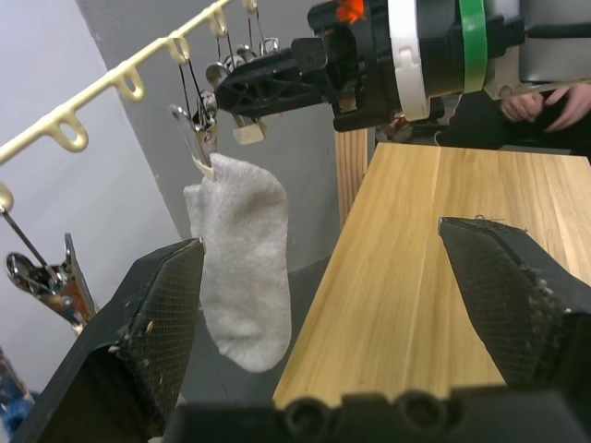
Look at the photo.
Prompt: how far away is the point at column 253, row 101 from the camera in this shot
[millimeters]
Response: 182 mm.

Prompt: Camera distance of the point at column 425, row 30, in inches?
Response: 5.9 in.

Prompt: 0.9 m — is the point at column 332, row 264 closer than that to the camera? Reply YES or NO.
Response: YES.

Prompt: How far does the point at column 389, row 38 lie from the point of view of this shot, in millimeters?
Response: 153 mm.

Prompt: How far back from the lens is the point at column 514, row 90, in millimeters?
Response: 165 mm.

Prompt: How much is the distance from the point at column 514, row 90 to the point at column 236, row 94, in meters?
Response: 0.131 m.

